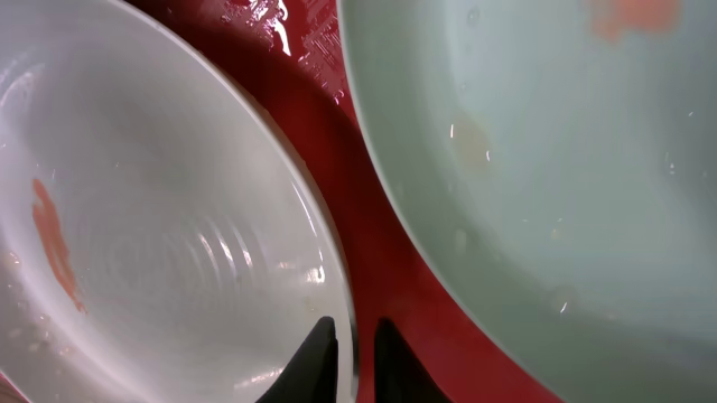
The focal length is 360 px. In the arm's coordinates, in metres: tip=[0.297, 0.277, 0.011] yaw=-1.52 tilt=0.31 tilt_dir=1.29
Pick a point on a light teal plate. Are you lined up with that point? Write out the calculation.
Light teal plate: at (536, 102)
Going straight down, the gripper lands at: (372, 294)
Offset right in the picture ≈ 0.036 m
Offset up in the picture ≈ 0.058 m
Picture right, in the arm's axes = (cos(yaw), sin(yaw)) = (cos(-1.52), sin(-1.52)) = (0.051, -0.999)
Picture up, in the arm's axes = (-sin(yaw), cos(yaw)) = (0.999, 0.051)
Move = offset right × picture right + offset up × picture up = 0.036 × (0.051, -0.999) + 0.058 × (0.999, 0.051) = (0.060, -0.033) m
Target = tip + move = (0.297, 0.277) + (0.060, -0.033) = (0.357, 0.244) m
Distance to move = √(0.060² + (-0.033)²) = 0.068 m
Lined up (within 0.02 m)? 0.068 ≥ 0.02, so no
